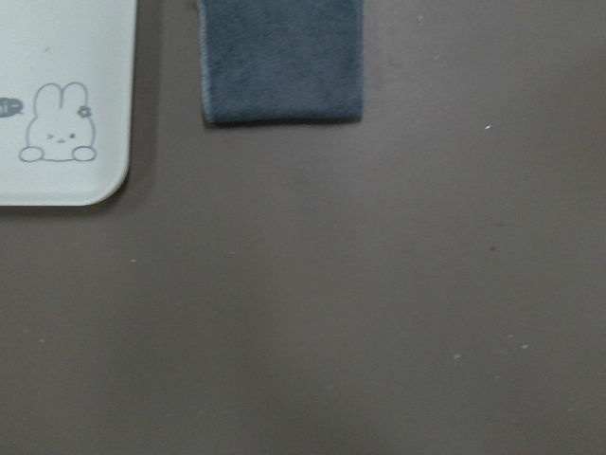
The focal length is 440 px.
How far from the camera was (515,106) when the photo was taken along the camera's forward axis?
33.9 centimetres

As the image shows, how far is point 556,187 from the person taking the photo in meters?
0.334

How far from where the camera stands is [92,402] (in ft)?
1.037

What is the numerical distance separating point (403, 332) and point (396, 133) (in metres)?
0.150

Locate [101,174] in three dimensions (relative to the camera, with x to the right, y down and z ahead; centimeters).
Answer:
(-15.0, -3.8, 32.4)

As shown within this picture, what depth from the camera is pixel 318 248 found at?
32.7 cm

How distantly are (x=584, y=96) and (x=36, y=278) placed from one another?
0.441 metres

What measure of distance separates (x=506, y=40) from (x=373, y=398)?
0.293m

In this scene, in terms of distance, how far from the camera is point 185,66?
0.343 m

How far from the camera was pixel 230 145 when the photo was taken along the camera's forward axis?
336 millimetres

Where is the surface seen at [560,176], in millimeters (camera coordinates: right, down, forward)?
(196, -38, 335)

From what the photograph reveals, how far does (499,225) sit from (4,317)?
0.374 metres

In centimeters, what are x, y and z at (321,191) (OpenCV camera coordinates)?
(1.3, -2.6, 33.2)

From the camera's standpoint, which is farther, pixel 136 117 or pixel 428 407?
pixel 136 117

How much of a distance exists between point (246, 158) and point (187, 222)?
0.065 metres

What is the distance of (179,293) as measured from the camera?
0.324 m

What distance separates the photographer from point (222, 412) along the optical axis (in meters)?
0.316

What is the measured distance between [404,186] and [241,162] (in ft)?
0.411

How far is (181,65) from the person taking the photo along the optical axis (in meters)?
0.343
